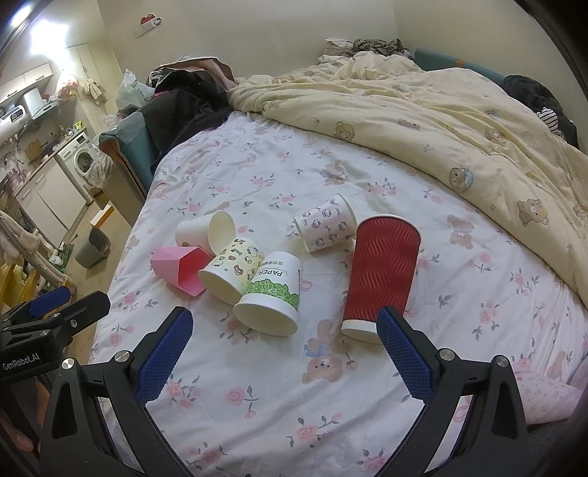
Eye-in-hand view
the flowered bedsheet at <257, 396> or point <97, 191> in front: flowered bedsheet at <257, 396>
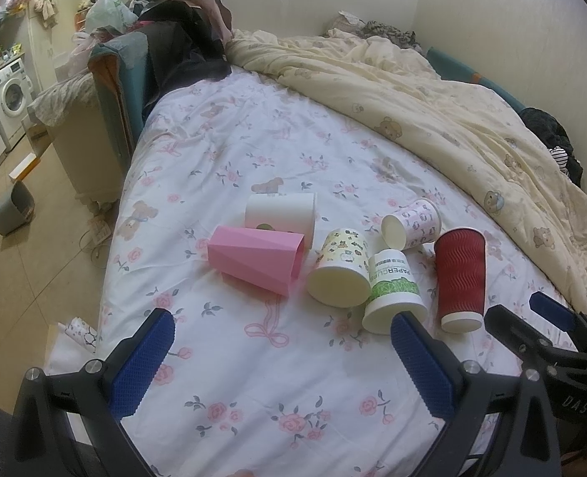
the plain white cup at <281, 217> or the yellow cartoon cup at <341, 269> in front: yellow cartoon cup
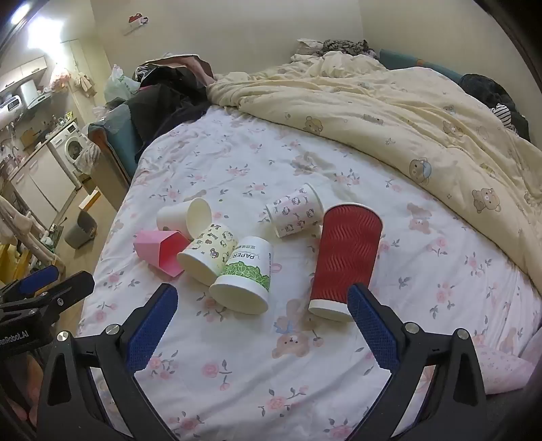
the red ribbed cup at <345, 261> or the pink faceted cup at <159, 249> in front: red ribbed cup
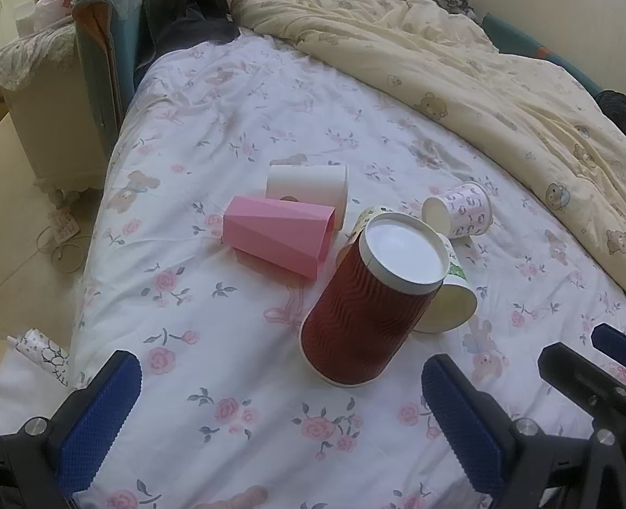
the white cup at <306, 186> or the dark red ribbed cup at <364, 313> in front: dark red ribbed cup
